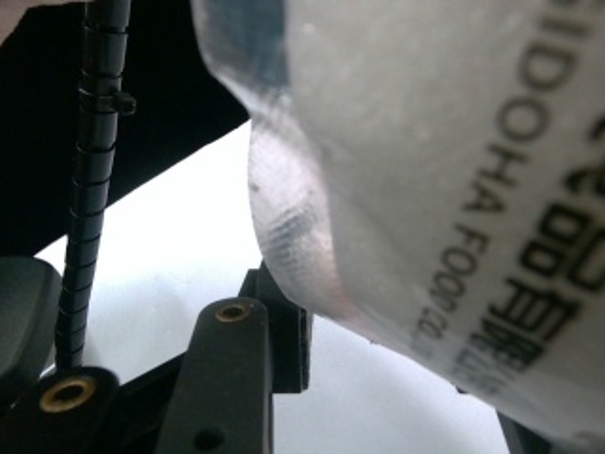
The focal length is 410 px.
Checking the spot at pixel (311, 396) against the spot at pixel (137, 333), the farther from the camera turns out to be the spot at pixel (137, 333).
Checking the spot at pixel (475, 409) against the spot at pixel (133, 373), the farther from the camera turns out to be the spot at pixel (133, 373).
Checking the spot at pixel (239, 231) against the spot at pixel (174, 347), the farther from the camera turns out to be the spot at pixel (239, 231).
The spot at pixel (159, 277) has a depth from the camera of 30.3 centimeters.
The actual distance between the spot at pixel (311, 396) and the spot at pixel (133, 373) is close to 11.5 centimeters.
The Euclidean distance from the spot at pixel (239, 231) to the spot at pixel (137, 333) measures 9.7 centimeters.
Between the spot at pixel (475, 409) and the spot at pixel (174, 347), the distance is 17.6 centimeters.
